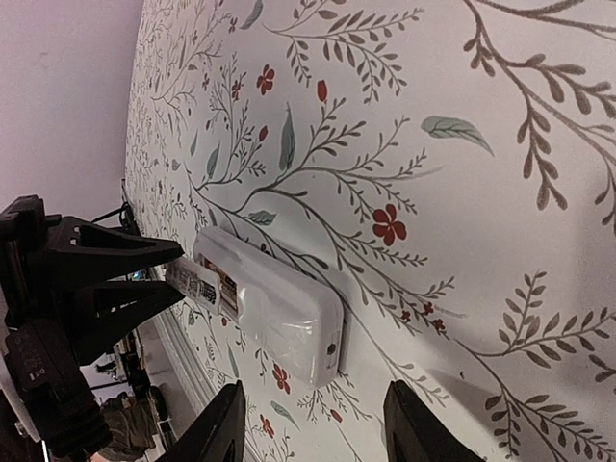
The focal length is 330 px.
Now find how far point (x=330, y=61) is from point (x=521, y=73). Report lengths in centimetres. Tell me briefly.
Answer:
The straight-line distance between point (x=521, y=73) and point (x=330, y=61) is 7.7 cm.
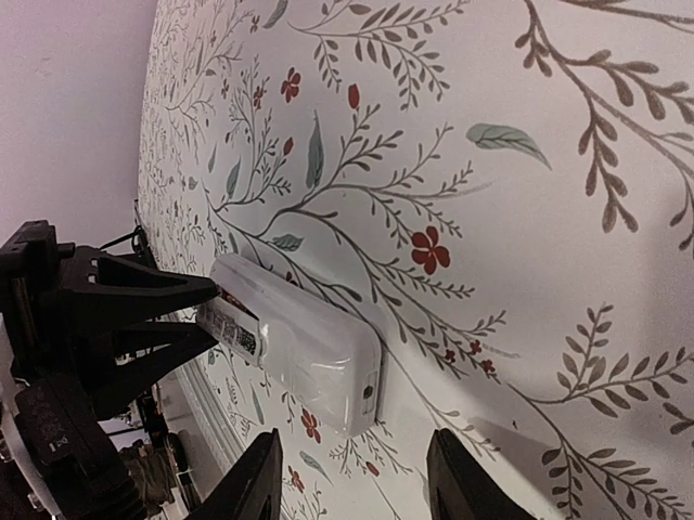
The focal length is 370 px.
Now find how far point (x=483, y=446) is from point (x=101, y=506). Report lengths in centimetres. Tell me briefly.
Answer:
The straight-line distance between point (x=101, y=506) and point (x=483, y=446) is 11.0 cm.
